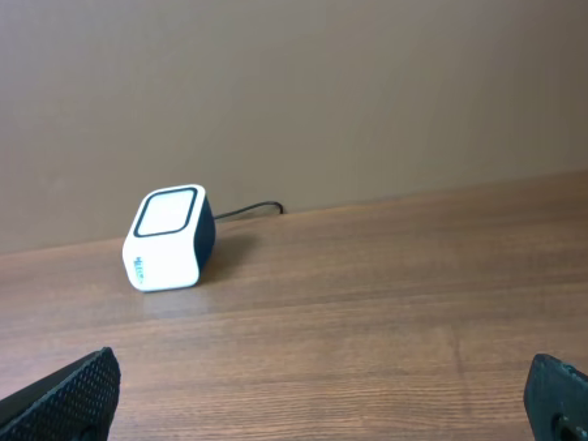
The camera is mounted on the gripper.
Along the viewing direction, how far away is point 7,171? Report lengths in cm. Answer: Approx. 68.2 centimetres.
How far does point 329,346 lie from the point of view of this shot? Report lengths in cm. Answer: Approx. 37.0 centimetres.
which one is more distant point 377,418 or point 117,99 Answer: Point 117,99.
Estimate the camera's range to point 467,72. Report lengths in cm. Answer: Approx. 53.3 centimetres.
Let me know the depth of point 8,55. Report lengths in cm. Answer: Approx. 59.8 centimetres.
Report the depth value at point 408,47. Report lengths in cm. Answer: Approx. 52.9 centimetres.
